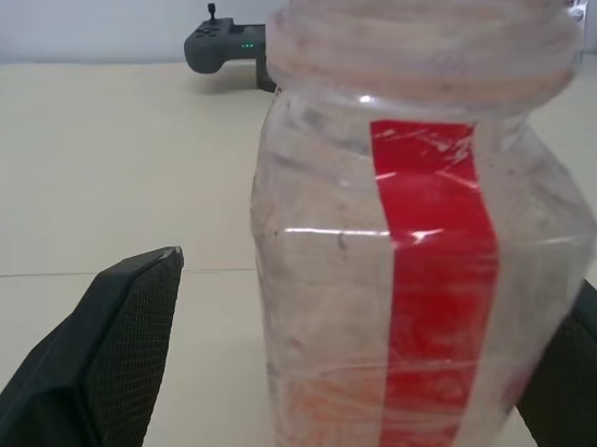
**Determine the distance from the spot at (137, 267) to the spot at (106, 306). [mm] Tell me briefly.**
Around 12 millimetres.

**What is the direct line distance between the spot at (589, 441) and the spot at (76, 333) in mm? Tell me briefly.**
About 79 millimetres, straight-line.

**Please report the distance between the lens and the spot at (174, 303). [mm] Tell me briefly.**
The depth is 94 millimetres.

**depth of the spot at (106, 306)
[mm] Tell me briefly.**
The spot at (106, 306) sits about 67 millimetres away.

**depth from camera for the spot at (589, 441)
[mm] Tell me briefly.**
I'd estimate 66 millimetres.

